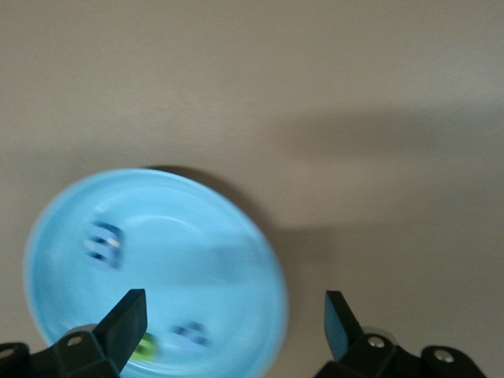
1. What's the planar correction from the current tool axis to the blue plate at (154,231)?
Left by 6.8 cm / up by 2.5 cm
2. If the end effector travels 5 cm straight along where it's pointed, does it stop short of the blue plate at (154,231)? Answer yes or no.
Yes
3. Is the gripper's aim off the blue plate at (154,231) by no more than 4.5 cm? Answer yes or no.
No
